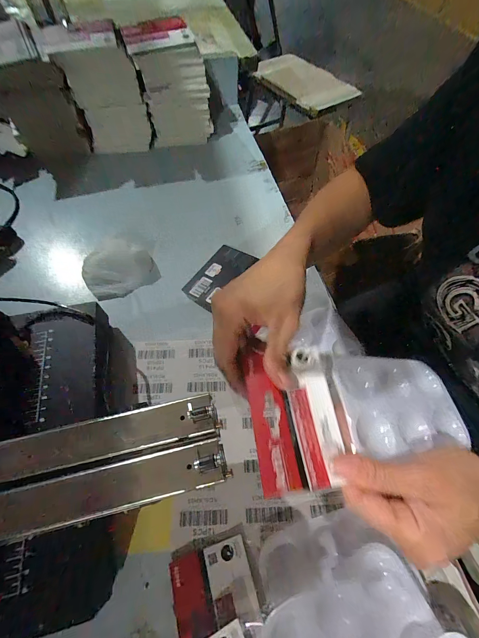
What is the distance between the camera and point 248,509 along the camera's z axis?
252 mm

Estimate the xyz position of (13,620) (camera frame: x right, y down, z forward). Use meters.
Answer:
(-0.149, 0.199, 0.179)

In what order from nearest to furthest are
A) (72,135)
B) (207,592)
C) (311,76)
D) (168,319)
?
(207,592) → (168,319) → (72,135) → (311,76)

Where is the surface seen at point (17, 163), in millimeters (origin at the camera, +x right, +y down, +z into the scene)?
(-375, -264, 458)

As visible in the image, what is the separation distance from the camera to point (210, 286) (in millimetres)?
358

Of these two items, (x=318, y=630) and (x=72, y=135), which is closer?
(x=318, y=630)

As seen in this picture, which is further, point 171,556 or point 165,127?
point 165,127

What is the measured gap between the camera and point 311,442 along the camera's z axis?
0.639 feet

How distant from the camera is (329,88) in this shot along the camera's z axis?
930 millimetres

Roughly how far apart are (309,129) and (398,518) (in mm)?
910

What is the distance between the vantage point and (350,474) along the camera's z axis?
0.594 feet

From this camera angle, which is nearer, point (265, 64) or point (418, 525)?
point (418, 525)

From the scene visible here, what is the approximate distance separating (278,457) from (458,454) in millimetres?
119

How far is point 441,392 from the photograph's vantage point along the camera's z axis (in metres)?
0.25

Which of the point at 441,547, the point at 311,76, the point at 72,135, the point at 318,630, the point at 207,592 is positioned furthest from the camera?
the point at 311,76

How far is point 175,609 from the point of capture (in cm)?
21.3

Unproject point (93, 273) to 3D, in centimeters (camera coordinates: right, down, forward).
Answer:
(-19.5, -6.1, 36.2)

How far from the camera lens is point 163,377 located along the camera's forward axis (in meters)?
0.31

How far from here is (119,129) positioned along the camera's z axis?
0.48 meters

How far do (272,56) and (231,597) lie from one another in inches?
57.27

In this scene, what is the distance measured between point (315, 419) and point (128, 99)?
1.856 feet

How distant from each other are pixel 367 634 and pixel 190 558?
0.14 m

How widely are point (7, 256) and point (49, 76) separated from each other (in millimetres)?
272
